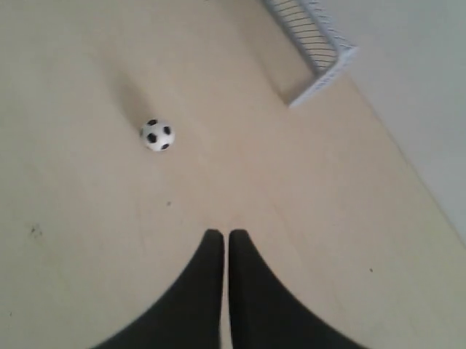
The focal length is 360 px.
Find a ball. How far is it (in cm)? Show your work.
Location: (157, 134)
Opposite edges: (146, 123), (168, 146)
Size in pixels = √((168 - 146)² + (146 - 123)²) = 32 px
Actual size ≈ 3.3 cm
Distance = focal length · actual size / size in pixels = 360 · 3.3 / 32 = 37.1 cm
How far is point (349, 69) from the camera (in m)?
0.56
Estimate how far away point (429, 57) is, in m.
0.46
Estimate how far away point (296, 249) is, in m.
0.42
